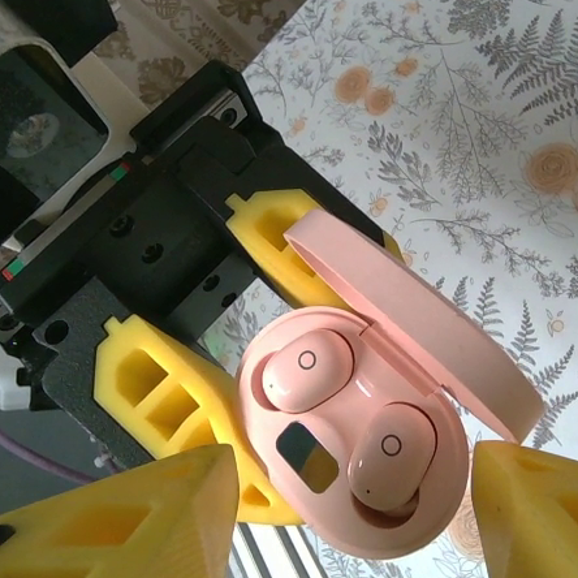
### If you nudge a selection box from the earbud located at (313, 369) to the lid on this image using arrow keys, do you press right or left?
right

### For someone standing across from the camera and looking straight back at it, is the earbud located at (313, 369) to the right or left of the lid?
right

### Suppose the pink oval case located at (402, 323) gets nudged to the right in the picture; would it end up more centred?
no

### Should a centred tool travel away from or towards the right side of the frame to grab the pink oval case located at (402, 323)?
towards

